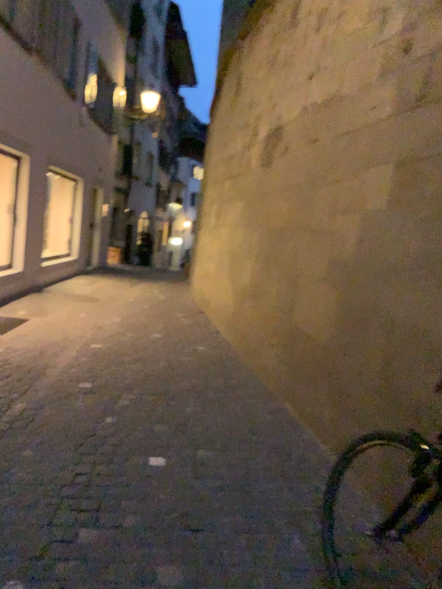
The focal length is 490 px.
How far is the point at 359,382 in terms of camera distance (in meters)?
2.71

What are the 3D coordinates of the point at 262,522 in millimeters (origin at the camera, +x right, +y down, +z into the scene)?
(196, 1086, 2279)

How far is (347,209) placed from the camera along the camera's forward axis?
309 centimetres

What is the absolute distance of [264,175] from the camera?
4875 millimetres

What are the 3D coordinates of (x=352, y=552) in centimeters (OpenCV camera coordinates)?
(56, 111, 207)

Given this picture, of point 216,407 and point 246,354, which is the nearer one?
point 216,407

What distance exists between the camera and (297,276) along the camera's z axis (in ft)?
12.3

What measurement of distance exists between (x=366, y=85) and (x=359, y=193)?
710mm

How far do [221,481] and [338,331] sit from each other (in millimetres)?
1119

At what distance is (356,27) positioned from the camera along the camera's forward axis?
331 centimetres

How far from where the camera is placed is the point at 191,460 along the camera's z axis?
9.24 feet

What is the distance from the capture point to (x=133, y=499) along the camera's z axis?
2.38 m

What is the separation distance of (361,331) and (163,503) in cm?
138

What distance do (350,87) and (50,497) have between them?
304 cm

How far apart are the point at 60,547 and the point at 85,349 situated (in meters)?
2.98

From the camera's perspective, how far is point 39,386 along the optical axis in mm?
3791

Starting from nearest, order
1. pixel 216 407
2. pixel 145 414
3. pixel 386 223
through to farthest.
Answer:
pixel 386 223, pixel 145 414, pixel 216 407

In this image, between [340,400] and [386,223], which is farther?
[340,400]

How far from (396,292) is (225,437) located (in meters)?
1.44

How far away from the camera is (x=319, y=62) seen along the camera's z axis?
12.8ft

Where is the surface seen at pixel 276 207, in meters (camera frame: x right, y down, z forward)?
(0.50, -0.72, 4.39)

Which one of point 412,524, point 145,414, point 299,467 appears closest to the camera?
point 412,524

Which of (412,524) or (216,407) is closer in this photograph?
(412,524)
